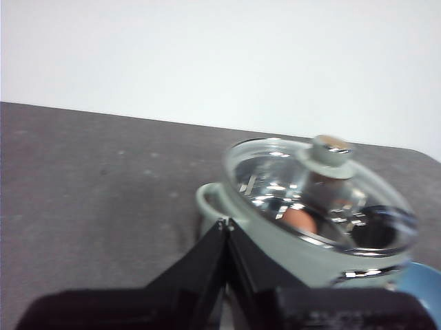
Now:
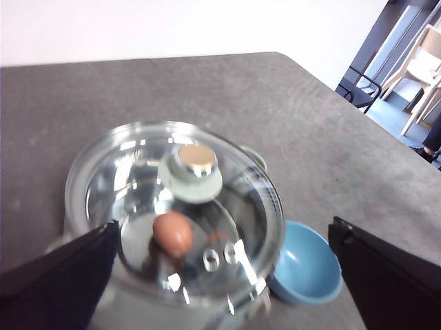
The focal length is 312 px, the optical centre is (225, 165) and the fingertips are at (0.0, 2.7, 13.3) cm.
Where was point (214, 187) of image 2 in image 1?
[346, 171]
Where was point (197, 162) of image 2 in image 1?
[334, 143]
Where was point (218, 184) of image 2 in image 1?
[350, 171]
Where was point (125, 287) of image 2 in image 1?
[260, 214]
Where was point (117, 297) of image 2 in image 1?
[252, 222]
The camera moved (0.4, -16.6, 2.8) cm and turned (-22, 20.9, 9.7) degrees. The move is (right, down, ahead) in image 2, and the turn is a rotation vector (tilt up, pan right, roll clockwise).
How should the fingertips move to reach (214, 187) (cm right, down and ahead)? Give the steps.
In image 1: (346, 171)
Lens distortion: small
Without the rotation = (346, 171) rotated by (22, -20.9, -9.7) degrees = (219, 38)
Disparity in y = 38 - 187 = -149 px
Pixels from centre = 38 - 165 = -127 px
Depth = (focal length × move down - pixels from centre × move ahead) / disparity = (312 × (-16.6) - (-127) × 2.8) / (-149) = (-5179.2 - (-355.6)) / (-149) = -4823.6 / (-149) = 32.4 cm
Right of the camera = (x - centre x) × depth / focal length = (214 - 225) × 32.4 / 312 = -1.1 cm
Down from the camera = (y - centre y) × depth / focal length = (187 - 165) × 32.4 / 312 = 2.3 cm
Offset = (right, down, depth) - fingertips = (-1.1, 2.3, 32.4) - (0.0, 2.7, 13.3) = (-1.1, -0.4, 19.1) cm
Is that point where the fingertips would close? no
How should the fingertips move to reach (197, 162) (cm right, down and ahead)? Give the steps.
In image 1: (334, 143)
Lens distortion: small
Without the rotation = (334, 143) rotated by (22, -20.9, -9.7) degrees = (204, 7)
Disparity in y = 7 - 162 = -155 px
Pixels from centre = 7 - 165 = -158 px
Depth = (focal length × move down - pixels from centre × move ahead) / disparity = (312 × (-16.6) - (-158) × 2.8) / (-155) = (-5179.2 - (-442.4)) / (-155) = -4736.8 / (-155) = 30.6 cm
Right of the camera = (x - centre x) × depth / focal length = (197 - 225) × 30.6 / 312 = -2.7 cm
Down from the camera = (y - centre y) × depth / focal length = (162 - 165) × 30.6 / 312 = -0.3 cm
Offset = (right, down, depth) - fingertips = (-2.7, -0.3, 30.6) - (0.0, 2.7, 13.3) = (-2.7, -3.0, 17.3) cm
Is that point where the fingertips would close? no
